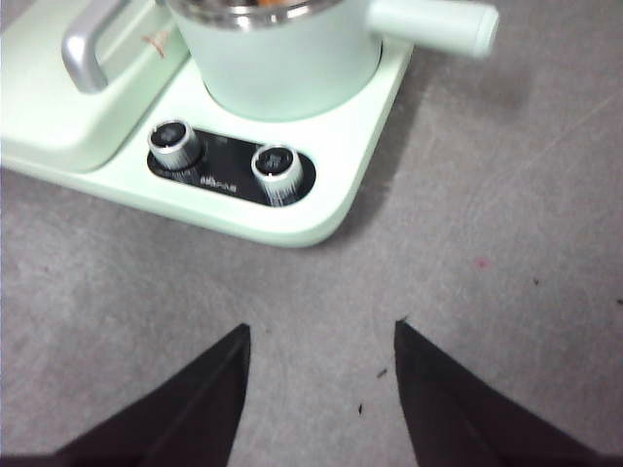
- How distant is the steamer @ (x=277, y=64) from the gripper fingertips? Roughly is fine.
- roughly 22 cm
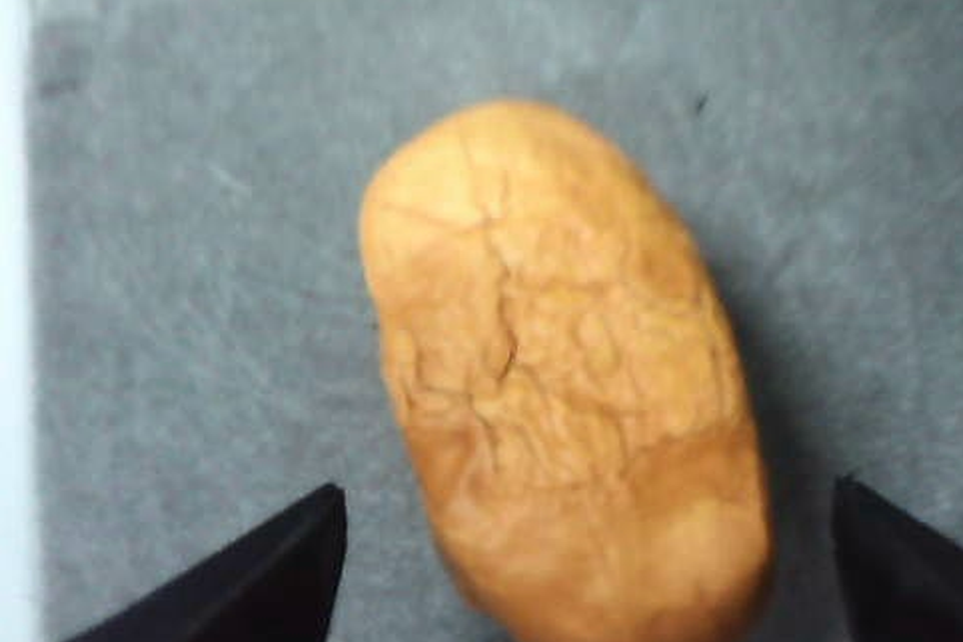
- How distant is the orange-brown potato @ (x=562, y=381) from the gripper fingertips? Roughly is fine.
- roughly 2 cm
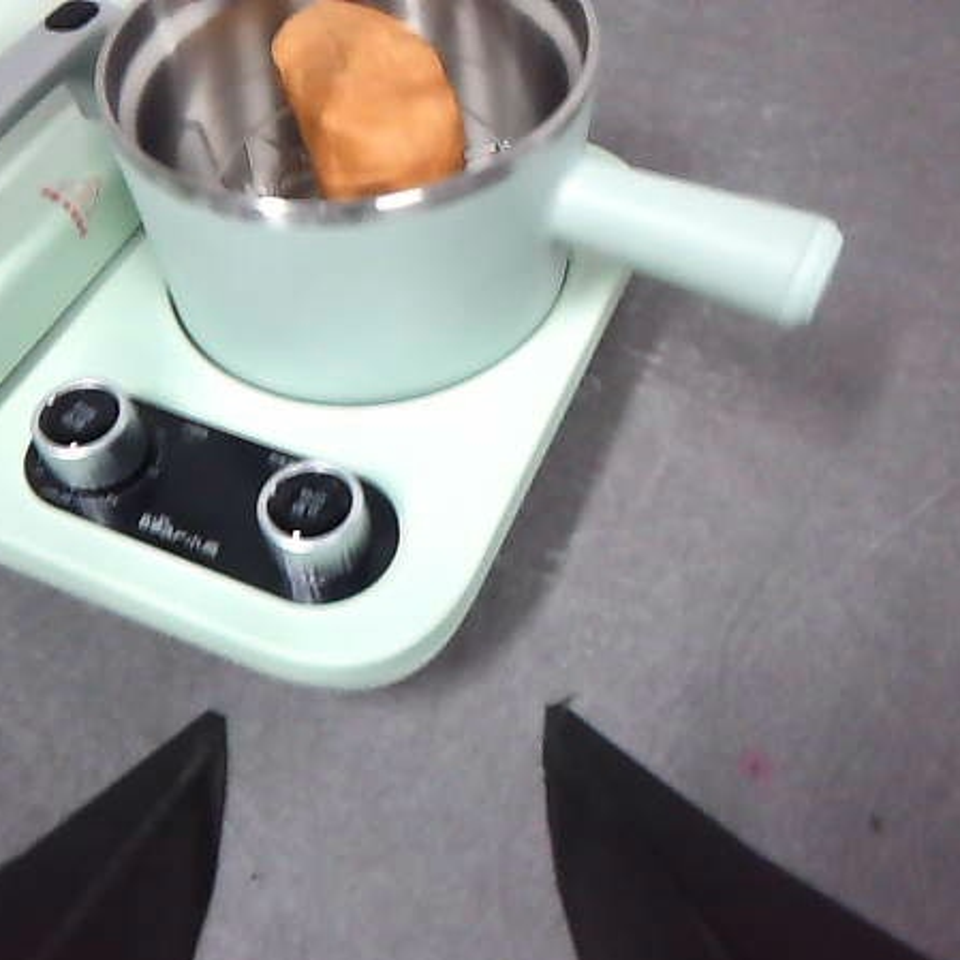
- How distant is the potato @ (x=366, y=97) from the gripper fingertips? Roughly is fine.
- roughly 23 cm
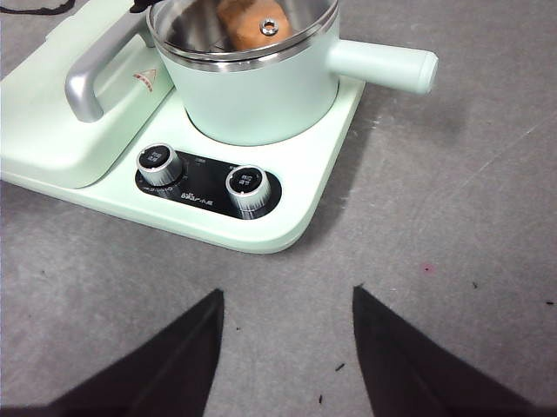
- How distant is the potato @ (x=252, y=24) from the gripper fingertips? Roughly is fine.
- roughly 26 cm
